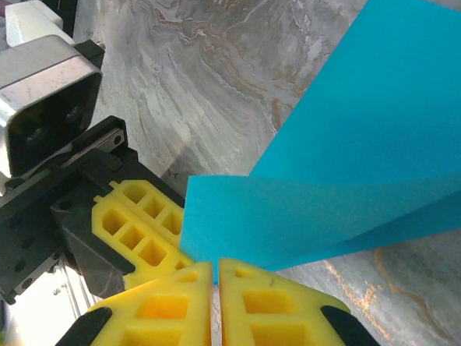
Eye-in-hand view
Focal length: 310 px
Prompt: Is 12 cm more than the distance from the fingertips to the blue paper at pixel [357, 174]? Write 1 for yes and 0 for no.
Response: 1

